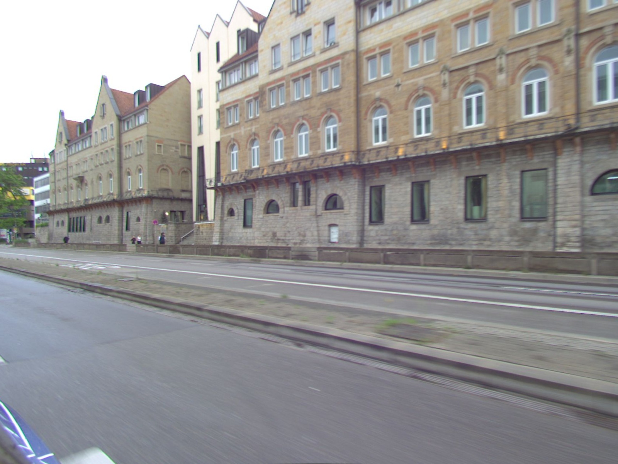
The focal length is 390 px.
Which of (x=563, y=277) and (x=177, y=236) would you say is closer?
(x=563, y=277)

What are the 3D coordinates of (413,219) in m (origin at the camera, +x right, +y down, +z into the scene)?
(6.02, -0.69, 21.91)

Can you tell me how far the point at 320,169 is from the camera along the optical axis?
2583 centimetres

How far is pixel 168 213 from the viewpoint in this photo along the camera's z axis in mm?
45898

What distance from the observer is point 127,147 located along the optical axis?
4840 centimetres

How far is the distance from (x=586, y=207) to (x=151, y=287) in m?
17.3

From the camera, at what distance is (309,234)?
1031 inches

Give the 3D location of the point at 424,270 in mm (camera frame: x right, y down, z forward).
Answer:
(5045, 1622, 16599)

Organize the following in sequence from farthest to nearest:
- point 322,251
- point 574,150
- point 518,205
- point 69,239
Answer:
1. point 69,239
2. point 322,251
3. point 518,205
4. point 574,150

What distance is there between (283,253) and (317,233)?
11.0ft

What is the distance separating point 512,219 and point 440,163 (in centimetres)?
478

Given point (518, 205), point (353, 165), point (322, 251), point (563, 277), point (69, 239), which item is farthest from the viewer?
point (69, 239)

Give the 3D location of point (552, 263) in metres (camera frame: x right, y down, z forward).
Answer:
(8.86, 1.11, 13.73)

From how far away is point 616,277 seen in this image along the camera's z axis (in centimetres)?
1257

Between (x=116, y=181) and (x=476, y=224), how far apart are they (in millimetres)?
44699

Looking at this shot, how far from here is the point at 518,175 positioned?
18.1 m

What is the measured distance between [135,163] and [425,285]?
4324cm

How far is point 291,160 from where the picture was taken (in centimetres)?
2795

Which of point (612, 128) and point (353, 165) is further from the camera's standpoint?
point (353, 165)

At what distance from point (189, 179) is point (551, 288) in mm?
44243

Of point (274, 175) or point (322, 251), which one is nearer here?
point (322, 251)

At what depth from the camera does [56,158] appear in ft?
222

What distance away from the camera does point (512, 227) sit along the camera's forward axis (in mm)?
18159
